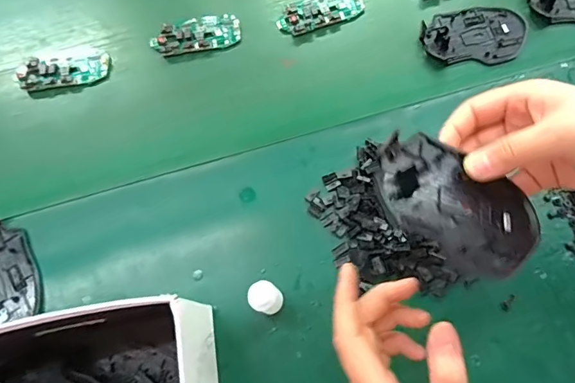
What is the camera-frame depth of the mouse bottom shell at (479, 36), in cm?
48.7
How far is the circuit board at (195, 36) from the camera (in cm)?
50.1
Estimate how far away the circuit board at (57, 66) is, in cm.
49.0
